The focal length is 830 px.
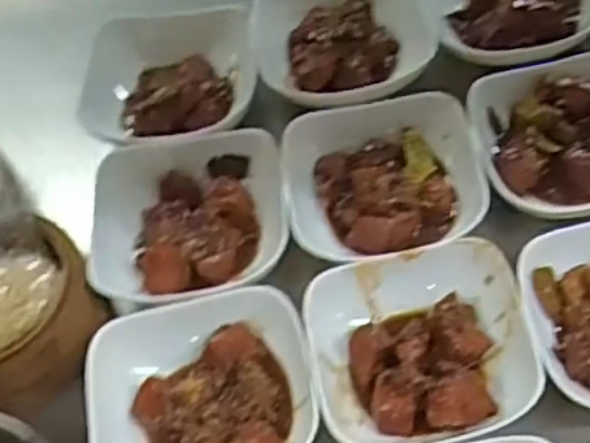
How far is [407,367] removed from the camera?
0.547m

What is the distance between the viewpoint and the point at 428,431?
0.541 m

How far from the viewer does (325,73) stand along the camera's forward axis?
2.451 ft

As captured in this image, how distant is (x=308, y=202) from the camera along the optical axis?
0.669 m

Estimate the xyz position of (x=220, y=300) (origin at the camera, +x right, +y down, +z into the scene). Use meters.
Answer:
(-0.053, 0.058, 0.610)

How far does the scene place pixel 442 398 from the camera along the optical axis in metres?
0.530

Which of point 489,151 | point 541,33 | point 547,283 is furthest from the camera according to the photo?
point 541,33

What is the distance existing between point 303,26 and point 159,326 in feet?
1.083

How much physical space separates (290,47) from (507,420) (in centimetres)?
41.9

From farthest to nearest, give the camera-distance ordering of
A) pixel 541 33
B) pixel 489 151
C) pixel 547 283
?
pixel 541 33
pixel 489 151
pixel 547 283

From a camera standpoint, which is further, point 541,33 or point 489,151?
point 541,33

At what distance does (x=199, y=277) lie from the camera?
644mm

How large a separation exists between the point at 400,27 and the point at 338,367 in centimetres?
34.8

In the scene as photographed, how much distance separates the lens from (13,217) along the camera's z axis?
0.645 m

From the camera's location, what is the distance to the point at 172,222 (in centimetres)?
66.3

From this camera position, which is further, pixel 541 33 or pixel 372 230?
pixel 541 33

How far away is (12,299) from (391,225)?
27.6 cm

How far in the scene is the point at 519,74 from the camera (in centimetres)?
68.5

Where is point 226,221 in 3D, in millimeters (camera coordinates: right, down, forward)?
(-52, 2, 677)

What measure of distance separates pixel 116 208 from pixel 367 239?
199mm

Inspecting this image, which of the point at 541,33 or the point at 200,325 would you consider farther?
the point at 541,33

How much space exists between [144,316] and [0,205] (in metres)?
0.137

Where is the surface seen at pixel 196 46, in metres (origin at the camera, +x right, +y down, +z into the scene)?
(-0.086, -0.156, 0.810)
